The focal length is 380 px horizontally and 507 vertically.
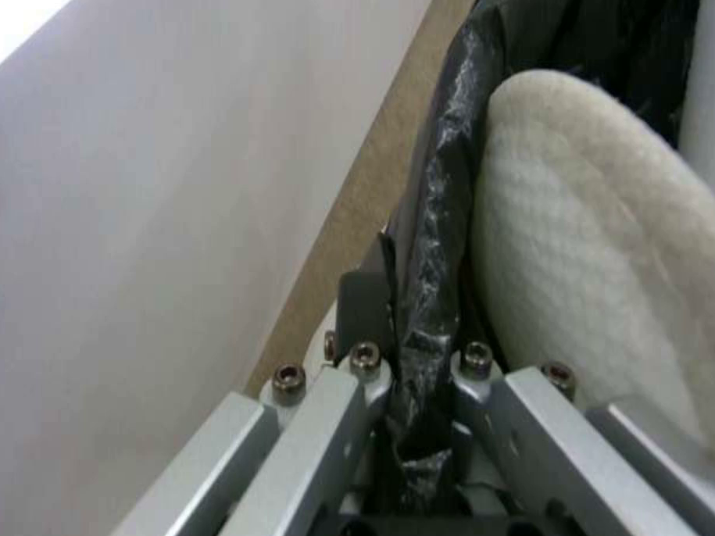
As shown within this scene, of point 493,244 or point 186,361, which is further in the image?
point 186,361

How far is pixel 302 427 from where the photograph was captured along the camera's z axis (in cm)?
7.8

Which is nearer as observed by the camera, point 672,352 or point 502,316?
point 672,352

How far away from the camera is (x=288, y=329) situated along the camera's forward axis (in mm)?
529

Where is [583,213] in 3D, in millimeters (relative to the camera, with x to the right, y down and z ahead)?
(57, -10, 97)

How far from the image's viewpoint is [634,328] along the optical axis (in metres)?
0.09

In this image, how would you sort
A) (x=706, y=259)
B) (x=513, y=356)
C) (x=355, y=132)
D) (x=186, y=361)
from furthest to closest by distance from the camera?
(x=355, y=132) → (x=186, y=361) → (x=513, y=356) → (x=706, y=259)

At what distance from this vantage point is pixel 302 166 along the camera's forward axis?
1.455 feet

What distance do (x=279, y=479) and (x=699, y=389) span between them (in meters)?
0.08

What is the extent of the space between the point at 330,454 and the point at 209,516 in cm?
2.3

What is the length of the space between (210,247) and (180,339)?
0.217 ft

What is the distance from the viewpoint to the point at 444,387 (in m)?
0.10

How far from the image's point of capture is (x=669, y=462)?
0.07m

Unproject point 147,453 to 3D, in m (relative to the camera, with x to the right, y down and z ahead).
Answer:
(-0.186, 0.123, 0.339)

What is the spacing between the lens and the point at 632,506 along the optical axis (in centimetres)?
6.2

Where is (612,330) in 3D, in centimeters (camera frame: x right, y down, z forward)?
(6.1, 1.1, 9.2)

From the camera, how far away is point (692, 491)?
2.58 inches

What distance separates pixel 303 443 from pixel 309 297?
0.48 metres

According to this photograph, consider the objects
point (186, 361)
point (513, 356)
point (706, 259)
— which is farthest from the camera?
point (186, 361)

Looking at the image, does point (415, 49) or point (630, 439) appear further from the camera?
point (415, 49)

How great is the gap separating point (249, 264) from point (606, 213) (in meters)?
0.35

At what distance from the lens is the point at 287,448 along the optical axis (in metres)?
0.07

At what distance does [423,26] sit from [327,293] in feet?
1.63
